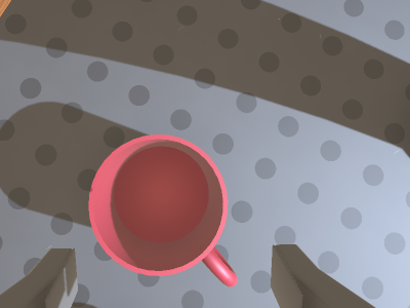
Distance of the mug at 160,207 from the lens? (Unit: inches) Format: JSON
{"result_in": 11.6}

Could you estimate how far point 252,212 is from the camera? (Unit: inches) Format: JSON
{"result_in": 12.0}

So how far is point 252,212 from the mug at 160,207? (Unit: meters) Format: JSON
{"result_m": 0.081}

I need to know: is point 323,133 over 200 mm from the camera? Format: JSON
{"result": true}

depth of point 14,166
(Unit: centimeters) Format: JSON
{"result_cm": 28.5}

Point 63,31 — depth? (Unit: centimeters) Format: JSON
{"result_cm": 29.3}

